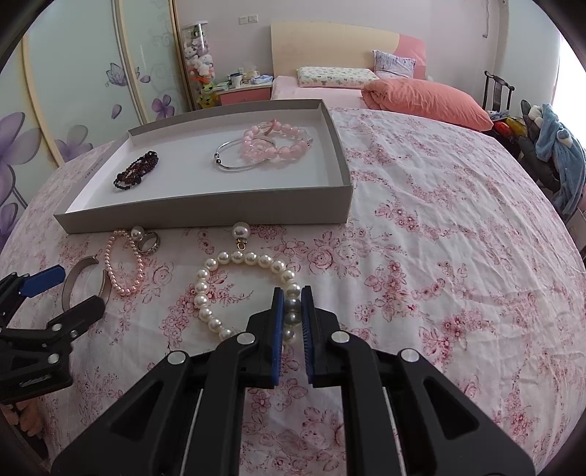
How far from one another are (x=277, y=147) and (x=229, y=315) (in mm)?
185

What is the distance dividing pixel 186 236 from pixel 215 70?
7.398ft

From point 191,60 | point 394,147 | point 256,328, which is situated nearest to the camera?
point 256,328

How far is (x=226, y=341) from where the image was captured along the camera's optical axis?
0.233 ft

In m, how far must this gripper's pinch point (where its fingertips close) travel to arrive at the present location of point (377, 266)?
0.058

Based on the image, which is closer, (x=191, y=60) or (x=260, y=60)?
(x=191, y=60)

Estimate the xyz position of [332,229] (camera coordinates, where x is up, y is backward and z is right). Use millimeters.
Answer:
(6, -161, 29)

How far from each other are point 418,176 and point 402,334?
6.45 inches

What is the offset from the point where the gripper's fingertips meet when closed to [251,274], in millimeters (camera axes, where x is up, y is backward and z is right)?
(13, -11, -27)

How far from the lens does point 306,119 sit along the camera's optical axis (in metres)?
0.277

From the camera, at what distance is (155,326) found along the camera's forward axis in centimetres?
11.6

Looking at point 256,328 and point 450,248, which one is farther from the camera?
point 450,248

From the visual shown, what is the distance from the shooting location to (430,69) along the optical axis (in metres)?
1.524

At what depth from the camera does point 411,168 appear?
0.211m

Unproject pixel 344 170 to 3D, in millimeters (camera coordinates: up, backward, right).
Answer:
(49, -159, 38)

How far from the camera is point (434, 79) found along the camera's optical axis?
5.232 ft

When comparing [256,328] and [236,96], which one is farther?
[236,96]

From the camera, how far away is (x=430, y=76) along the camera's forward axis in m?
1.547

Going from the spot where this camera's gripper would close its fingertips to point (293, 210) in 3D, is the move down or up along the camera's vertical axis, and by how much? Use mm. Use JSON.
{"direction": "up", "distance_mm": 55}

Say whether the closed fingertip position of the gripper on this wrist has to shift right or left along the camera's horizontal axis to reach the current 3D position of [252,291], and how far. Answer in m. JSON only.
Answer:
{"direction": "left", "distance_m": 0.025}

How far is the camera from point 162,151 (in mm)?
265

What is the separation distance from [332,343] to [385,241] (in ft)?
0.333

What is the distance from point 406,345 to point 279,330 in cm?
7.6

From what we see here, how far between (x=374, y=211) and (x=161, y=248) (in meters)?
0.172

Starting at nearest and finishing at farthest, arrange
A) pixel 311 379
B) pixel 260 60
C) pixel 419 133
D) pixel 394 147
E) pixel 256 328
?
pixel 311 379
pixel 256 328
pixel 394 147
pixel 419 133
pixel 260 60

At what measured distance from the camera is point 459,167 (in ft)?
0.719

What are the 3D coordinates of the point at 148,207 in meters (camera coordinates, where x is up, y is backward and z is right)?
(0.023, -0.144, -0.108)
